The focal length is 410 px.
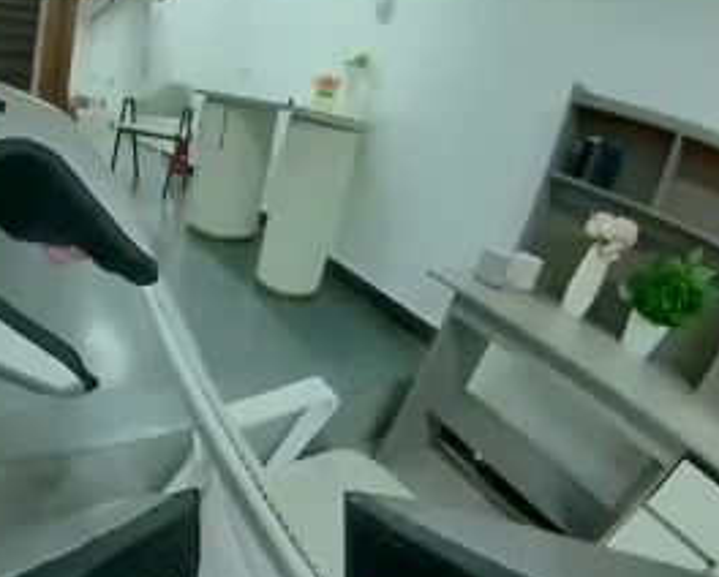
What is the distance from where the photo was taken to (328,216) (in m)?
1.650

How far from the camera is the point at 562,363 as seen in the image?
874 millimetres

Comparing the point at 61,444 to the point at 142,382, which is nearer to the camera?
the point at 61,444

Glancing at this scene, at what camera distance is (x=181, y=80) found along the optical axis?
3.352 meters

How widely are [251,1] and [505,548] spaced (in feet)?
10.496

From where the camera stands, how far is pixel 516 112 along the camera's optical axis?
134.9 centimetres

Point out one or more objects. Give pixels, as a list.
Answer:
- green potted plant [668,295]

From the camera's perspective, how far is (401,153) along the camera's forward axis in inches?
67.29

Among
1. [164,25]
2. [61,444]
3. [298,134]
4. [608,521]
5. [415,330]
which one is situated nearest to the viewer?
[61,444]

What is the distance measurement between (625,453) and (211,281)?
5.198 ft

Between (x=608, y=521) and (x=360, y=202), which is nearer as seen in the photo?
(x=608, y=521)

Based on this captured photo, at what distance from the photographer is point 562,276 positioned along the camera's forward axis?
1.280m

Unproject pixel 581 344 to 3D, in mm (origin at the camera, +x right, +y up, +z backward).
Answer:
(525, -126, -943)

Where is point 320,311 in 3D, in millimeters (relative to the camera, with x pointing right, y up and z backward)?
(-160, -95, -1685)

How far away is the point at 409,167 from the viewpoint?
5.524 feet

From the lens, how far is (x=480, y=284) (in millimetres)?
1119

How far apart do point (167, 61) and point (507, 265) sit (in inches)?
162.24

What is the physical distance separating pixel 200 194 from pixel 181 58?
2.298m
